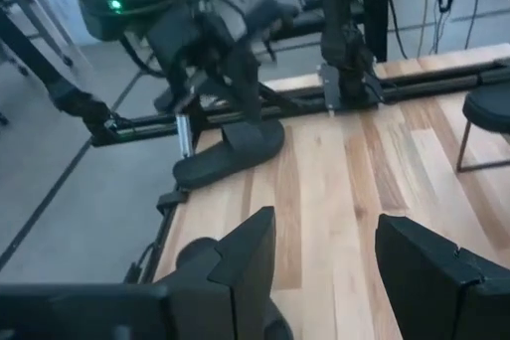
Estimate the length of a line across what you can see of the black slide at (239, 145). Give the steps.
True size ≈ 23.5 cm
Edges: (173, 171), (283, 128)
Size in pixels = sqrt((283 - 173)^2 + (171 - 128)^2) = 118 px
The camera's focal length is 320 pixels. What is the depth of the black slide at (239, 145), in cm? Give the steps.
Distance from the camera = focal length * true size / size in pixels = 320 * 23.5 / 118 = 63.7 cm
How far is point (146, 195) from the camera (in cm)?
187.3
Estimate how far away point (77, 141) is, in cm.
246.3
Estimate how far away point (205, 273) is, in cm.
6.2
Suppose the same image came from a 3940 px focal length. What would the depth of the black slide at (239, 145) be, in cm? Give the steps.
Distance from the camera = focal length * true size / size in pixels = 3940 * 23.5 / 118 = 784.7 cm
